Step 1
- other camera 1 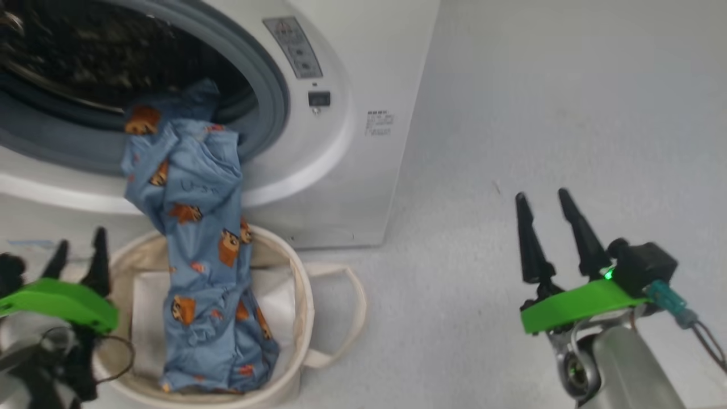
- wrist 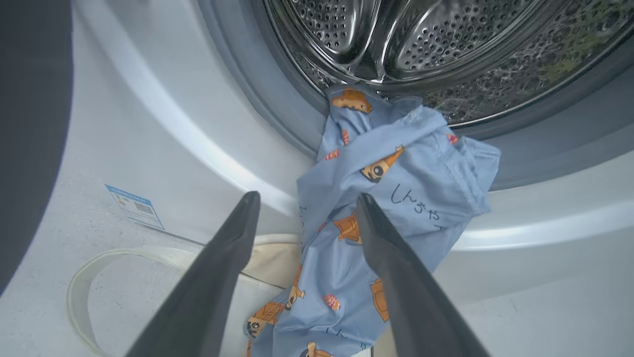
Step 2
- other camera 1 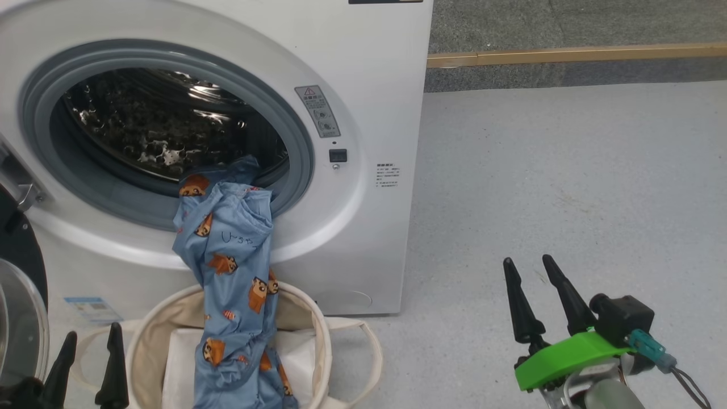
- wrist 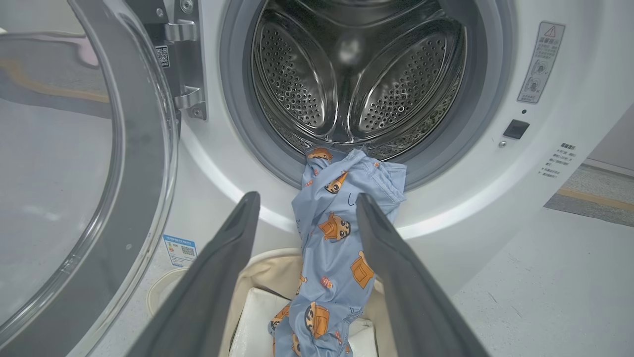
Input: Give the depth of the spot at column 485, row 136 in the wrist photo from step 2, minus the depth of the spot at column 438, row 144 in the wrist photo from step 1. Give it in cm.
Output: 10.2 cm
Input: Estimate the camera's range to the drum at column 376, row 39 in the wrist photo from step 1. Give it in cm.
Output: roughly 47.5 cm
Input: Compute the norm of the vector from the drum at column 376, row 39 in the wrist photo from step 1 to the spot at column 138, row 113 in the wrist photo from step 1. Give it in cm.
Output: roughly 43.5 cm
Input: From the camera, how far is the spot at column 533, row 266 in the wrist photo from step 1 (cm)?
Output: roughly 27.6 cm
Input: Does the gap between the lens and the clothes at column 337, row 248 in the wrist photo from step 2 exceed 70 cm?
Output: nope
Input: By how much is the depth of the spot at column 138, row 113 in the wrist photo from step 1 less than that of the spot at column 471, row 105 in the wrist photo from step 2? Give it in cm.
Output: 8.1 cm
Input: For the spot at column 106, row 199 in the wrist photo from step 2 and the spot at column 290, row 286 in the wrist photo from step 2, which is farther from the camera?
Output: the spot at column 290, row 286 in the wrist photo from step 2
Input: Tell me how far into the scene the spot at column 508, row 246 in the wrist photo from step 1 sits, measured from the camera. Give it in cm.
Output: roughly 25.6 cm
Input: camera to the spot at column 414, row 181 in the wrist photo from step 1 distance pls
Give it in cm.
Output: roughly 21.0 cm
